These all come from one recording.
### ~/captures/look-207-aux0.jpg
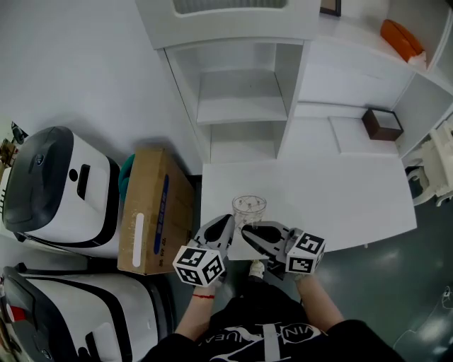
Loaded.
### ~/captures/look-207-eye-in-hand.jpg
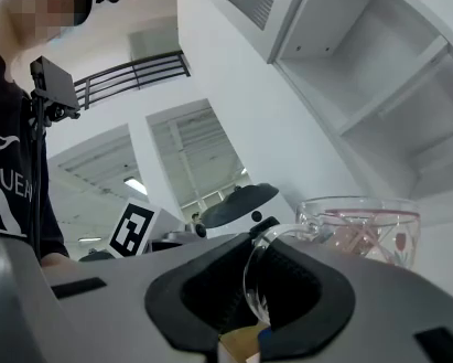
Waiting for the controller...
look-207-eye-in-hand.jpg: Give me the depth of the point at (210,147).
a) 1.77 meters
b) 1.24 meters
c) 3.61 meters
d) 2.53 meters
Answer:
c) 3.61 meters
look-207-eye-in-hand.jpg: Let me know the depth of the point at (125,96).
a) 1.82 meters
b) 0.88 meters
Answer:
a) 1.82 meters
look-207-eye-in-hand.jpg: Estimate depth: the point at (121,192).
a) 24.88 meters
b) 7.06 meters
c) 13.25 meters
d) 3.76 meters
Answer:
d) 3.76 meters
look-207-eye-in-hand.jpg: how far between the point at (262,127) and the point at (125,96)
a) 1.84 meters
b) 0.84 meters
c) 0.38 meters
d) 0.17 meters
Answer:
a) 1.84 meters
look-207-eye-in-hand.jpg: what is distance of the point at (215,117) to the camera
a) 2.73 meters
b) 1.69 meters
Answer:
a) 2.73 meters
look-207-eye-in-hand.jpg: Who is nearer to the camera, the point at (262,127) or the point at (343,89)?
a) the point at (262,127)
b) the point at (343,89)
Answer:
b) the point at (343,89)
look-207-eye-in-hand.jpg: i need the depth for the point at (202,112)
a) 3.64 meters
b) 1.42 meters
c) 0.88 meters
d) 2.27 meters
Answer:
d) 2.27 meters
